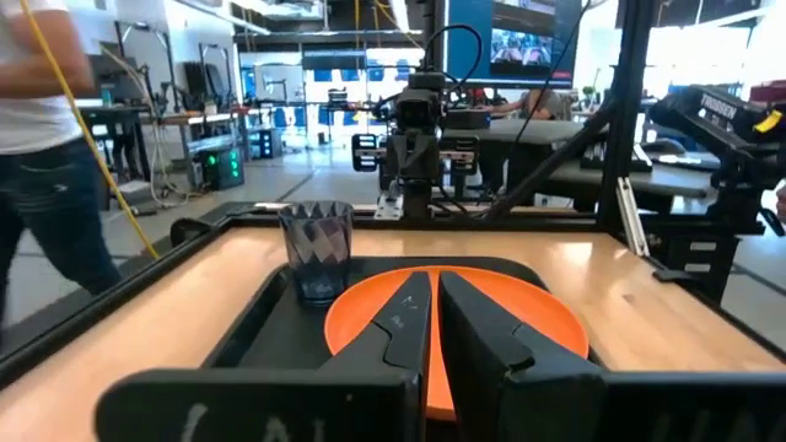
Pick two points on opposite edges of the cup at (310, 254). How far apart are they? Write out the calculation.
Real span ≈ 7.7 cm
Edge pixels: (287, 254), (350, 254)
Span in the image = 350 − 287 = 63 px
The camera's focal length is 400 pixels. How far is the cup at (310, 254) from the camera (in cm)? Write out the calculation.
Distance = focal length × real span ÷ span in the image = 400 × 7.7 ÷ 63 = 48.9 cm
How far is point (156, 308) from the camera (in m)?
0.486
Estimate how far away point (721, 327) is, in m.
0.439
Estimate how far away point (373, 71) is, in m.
5.400
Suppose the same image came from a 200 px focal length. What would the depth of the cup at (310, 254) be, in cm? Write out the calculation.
Distance = focal length × real span ÷ span in the image = 200 × 7.7 ÷ 63 = 24.4 cm
